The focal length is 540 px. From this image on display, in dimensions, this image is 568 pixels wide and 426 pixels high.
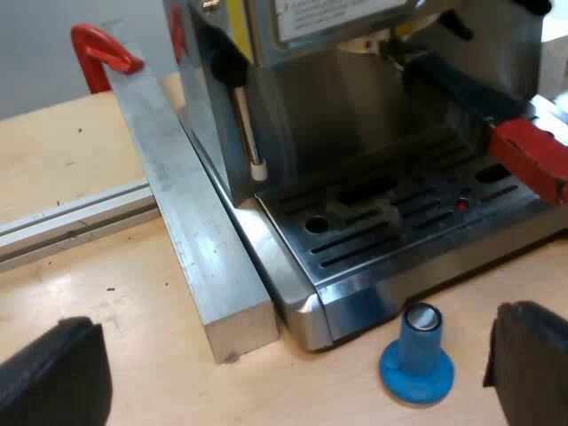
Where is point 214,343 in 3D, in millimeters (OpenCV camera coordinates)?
(-54, 83, 383)

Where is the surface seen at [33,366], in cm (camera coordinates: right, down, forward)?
(-4.4, 2.4, 9.2)

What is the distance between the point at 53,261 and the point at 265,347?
224 millimetres

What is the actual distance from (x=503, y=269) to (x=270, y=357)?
20.3 centimetres

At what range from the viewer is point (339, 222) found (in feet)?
1.372

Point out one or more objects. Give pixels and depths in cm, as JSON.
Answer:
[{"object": "pale wooden tabletop", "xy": [63, 152], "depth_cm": 61.9}, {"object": "stainless-steel espresso machine", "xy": [356, 115], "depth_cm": 44.6}]

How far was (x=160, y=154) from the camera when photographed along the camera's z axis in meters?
0.511

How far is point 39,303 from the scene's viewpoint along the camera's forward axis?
461mm

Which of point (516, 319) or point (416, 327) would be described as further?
point (416, 327)

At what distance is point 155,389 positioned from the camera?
0.393m

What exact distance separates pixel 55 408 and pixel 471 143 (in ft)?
0.772

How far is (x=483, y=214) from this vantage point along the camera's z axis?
1.350 feet

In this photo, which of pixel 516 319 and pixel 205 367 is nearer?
pixel 516 319

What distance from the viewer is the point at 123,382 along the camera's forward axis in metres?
0.399

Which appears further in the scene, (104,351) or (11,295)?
(11,295)

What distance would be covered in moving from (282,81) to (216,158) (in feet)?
0.335

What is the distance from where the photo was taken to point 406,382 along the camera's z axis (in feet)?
1.184

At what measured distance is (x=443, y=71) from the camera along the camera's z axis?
29.2 cm
